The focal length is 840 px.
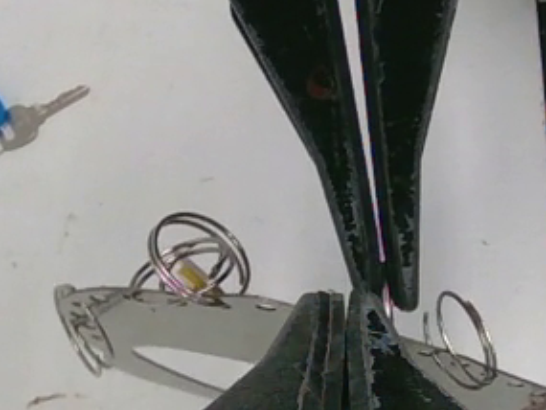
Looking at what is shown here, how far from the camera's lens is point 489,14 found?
43.9cm

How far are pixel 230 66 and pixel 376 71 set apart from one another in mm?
316

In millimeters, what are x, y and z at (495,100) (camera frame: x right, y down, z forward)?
(113, -53, 416)

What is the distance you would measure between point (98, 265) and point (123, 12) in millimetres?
152

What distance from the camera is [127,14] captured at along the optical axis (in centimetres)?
47.5

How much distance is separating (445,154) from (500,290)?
7.5cm

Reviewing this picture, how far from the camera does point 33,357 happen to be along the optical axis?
15.57 inches

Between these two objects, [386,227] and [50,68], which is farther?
[50,68]

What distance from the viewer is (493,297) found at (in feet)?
1.219

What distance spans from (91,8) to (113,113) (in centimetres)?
7.3

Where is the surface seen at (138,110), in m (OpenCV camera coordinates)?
(-0.069, -0.050, 0.446)

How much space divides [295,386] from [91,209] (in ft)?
1.112

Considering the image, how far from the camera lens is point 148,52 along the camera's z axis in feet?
1.512

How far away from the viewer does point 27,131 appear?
1.480ft

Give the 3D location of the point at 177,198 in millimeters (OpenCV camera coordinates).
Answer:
(-46, -3, 420)

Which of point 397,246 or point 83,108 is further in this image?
point 83,108

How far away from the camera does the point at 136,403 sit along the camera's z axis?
37.8 cm

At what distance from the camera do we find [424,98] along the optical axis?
5.56 inches

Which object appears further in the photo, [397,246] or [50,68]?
[50,68]

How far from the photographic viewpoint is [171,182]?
0.424 m

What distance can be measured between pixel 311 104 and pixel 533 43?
32.1 centimetres
